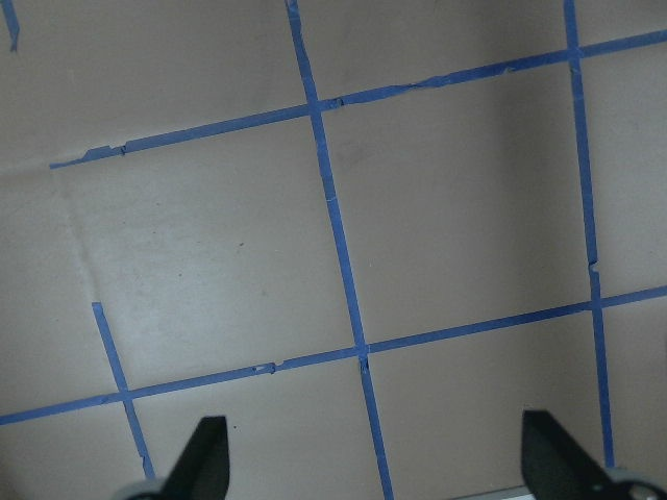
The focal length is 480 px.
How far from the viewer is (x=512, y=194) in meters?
0.456

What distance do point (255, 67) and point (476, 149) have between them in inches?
8.43

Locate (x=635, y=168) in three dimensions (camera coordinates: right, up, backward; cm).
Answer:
(27.8, 7.4, -45.3)

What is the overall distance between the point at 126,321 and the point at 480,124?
1.275ft

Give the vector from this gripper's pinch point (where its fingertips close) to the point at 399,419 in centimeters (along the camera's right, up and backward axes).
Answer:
(5.2, -12.0, -34.4)

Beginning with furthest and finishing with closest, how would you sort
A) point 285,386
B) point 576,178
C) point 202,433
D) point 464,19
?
point 285,386 → point 576,178 → point 464,19 → point 202,433

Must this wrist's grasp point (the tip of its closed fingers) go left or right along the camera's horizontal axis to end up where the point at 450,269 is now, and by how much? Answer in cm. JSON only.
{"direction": "right", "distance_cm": 9.8}

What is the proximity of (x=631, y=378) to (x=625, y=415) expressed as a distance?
0.042 metres

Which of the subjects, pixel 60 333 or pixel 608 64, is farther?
pixel 60 333

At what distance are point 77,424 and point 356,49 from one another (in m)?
0.465

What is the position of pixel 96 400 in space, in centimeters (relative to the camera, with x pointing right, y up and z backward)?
(-24.9, -15.7, -49.2)

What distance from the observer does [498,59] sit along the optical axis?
43.1 cm

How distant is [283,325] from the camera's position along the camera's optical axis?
47.9 centimetres

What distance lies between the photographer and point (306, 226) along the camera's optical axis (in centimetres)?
45.9

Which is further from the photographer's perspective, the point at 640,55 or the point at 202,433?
the point at 640,55

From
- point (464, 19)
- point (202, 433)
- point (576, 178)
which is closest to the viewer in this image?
point (202, 433)

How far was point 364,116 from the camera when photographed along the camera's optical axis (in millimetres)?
439

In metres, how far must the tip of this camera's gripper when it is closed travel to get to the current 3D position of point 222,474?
0.050

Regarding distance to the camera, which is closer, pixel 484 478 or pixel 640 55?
pixel 640 55

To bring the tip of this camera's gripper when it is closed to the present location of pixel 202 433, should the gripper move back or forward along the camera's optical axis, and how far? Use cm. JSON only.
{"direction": "back", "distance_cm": 2.7}

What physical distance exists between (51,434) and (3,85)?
0.348 meters

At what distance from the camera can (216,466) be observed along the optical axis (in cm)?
13.1

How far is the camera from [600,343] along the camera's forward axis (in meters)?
0.489

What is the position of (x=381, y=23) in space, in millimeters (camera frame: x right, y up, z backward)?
(37, 196, -423)

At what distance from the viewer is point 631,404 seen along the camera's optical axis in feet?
1.657

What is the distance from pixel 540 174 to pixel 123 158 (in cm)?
38.8

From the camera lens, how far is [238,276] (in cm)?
46.8
